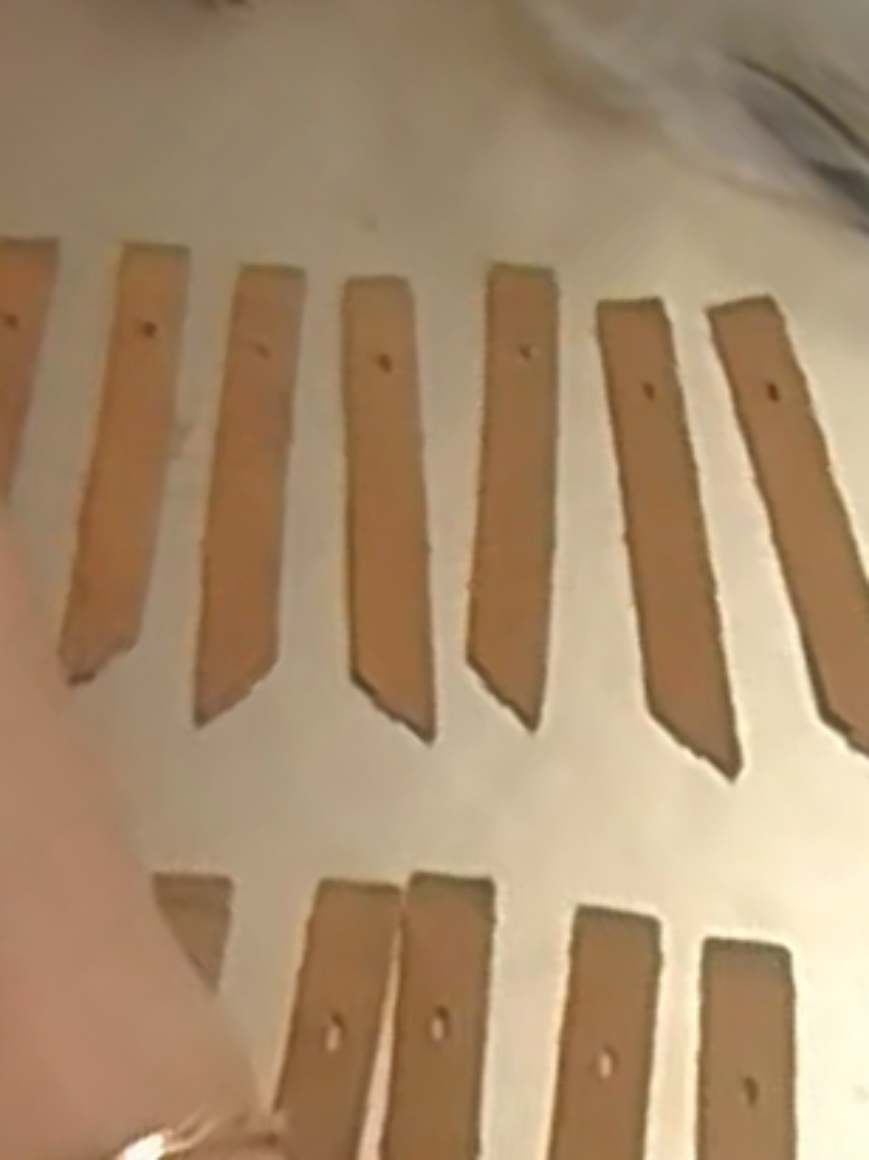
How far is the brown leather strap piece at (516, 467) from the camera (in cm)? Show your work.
Edges: (528, 265), (505, 705)
True size: about 9.8 cm
Apparent size = sqrt((528 - 505)^2 + (705 - 265)^2) = 441 px
Focal length: about 2150 px
Depth = focal length * true size / apparent size = 2150 * 9.8 / 441 = 47.8 cm
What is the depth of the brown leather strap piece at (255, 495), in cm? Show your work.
Edges: (264, 265), (232, 705)
True size: about 9.8 cm
Apparent size = sqrt((264 - 232)^2 + (705 - 265)^2) = 441 px
Depth = focal length * true size / apparent size = 2150 * 9.8 / 441 = 47.8 cm
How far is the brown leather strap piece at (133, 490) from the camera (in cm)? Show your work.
Edges: (161, 244), (89, 681)
True size: about 9.9 cm
Apparent size = sqrt((161 - 89)^2 + (681 - 244)^2) = 443 px
Depth = focal length * true size / apparent size = 2150 * 9.9 / 443 = 48.0 cm
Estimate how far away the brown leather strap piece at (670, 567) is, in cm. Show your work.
Edges: (627, 301), (699, 755)
True size: about 10.1 cm
Apparent size = sqrt((699 - 627)^2 + (755 - 301)^2) = 460 px
Depth = focal length * true size / apparent size = 2150 * 10.1 / 460 = 47.2 cm
